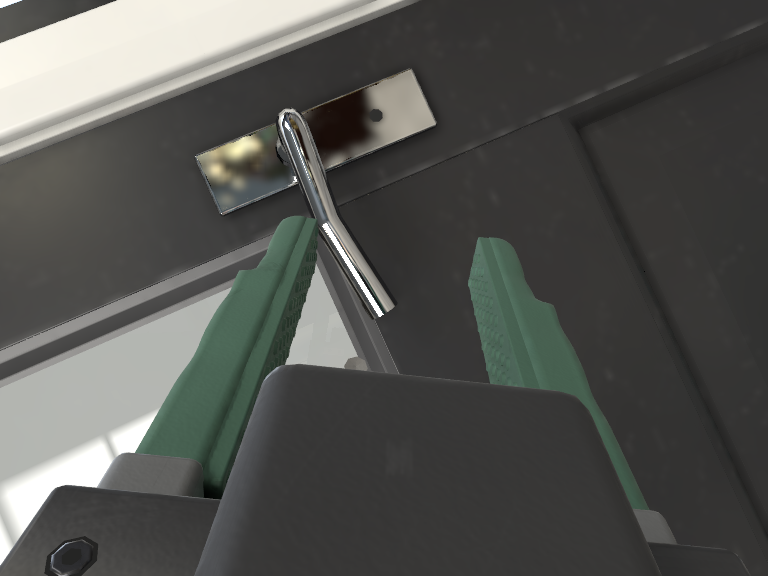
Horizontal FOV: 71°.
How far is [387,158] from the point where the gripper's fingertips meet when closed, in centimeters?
19.0

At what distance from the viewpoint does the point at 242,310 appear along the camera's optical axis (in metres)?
0.114

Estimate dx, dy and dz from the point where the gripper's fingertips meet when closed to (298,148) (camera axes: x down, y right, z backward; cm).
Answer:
(-6.0, -4.7, -10.6)

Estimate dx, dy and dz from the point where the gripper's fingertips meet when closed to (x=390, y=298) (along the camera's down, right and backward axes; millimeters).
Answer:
(17, 0, -112)

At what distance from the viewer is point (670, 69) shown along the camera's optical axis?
1.206 feet

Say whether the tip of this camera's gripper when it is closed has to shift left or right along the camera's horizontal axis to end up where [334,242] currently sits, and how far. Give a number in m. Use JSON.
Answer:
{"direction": "left", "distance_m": 0.029}

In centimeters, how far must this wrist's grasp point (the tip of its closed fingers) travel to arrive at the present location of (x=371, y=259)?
17.2

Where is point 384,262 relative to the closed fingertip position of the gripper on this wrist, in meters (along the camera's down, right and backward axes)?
(-0.005, -0.003, -0.172)

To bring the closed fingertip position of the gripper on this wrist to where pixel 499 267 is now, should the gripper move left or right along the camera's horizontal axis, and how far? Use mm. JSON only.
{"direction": "right", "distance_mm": 28}

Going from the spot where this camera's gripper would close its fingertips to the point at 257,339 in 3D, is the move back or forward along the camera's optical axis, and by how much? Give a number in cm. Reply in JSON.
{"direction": "back", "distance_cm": 6.1}

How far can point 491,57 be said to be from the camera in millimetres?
355

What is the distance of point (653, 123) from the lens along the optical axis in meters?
0.372

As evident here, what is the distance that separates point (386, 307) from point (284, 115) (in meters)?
0.113

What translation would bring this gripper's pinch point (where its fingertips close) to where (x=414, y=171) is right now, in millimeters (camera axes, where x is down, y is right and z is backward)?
(-64, 16, -177)

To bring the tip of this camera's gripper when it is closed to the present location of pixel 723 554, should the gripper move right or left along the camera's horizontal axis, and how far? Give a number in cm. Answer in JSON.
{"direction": "right", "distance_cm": 3.6}

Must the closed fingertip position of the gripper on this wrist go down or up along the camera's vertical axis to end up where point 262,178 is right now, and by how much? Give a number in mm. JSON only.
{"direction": "up", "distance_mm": 56}

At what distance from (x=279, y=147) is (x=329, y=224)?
0.277 feet

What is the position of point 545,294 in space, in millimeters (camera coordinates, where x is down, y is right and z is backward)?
(4, 105, -348)

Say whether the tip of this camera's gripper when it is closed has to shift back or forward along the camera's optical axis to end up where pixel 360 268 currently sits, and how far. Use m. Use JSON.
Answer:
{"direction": "forward", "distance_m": 0.107}
